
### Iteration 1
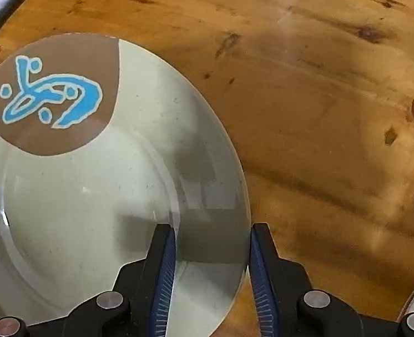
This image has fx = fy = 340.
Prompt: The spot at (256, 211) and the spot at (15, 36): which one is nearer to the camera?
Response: spot at (256, 211)

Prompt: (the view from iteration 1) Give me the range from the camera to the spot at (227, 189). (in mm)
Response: 119


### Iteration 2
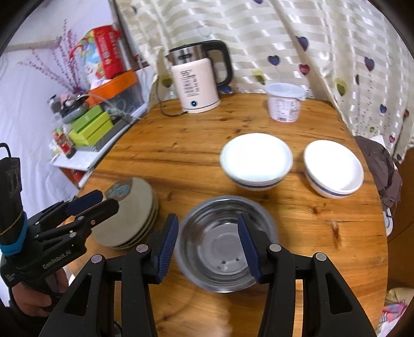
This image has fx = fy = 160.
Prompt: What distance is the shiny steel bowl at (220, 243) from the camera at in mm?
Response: 210

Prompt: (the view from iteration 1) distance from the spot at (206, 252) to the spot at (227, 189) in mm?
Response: 25

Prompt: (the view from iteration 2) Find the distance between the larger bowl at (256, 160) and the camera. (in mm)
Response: 261

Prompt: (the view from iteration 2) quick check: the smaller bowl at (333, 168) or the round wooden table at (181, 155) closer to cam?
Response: smaller bowl

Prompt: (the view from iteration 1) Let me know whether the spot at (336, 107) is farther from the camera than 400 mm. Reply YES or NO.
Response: NO.

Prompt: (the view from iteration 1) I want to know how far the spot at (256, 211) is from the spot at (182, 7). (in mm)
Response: 197

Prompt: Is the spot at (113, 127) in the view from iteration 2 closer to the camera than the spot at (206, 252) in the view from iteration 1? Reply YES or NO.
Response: NO.

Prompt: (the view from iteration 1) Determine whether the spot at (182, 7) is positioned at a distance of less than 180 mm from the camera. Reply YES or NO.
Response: NO.

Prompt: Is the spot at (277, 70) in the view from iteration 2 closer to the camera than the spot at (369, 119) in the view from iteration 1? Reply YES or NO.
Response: NO.

